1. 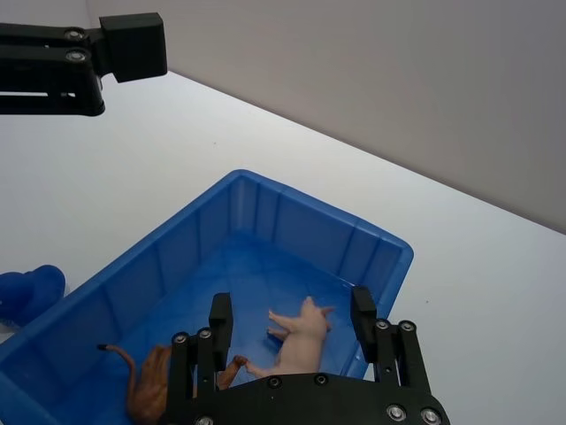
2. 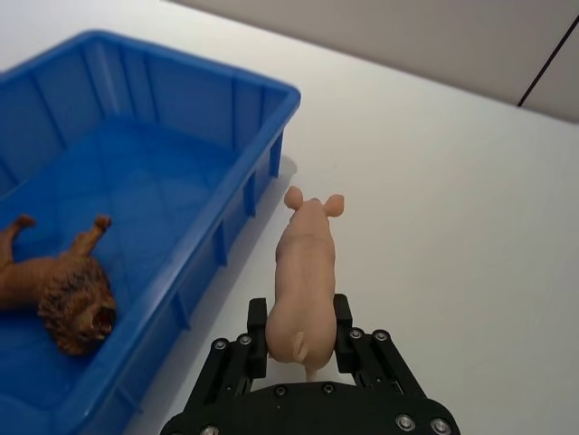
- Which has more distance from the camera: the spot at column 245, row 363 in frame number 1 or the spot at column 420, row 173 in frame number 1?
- the spot at column 420, row 173 in frame number 1
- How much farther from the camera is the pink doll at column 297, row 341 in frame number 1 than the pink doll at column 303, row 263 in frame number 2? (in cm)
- 9.4 centimetres
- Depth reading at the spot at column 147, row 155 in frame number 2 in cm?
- 29.6 centimetres
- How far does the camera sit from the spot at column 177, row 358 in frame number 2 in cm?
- 20.2 centimetres
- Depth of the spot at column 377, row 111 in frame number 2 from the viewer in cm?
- 38.7 centimetres
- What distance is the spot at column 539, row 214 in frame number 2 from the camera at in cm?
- 31.1 centimetres
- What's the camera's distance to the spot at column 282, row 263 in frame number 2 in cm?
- 16.7 centimetres
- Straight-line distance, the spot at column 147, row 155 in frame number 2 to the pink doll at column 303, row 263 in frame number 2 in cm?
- 19.5 centimetres
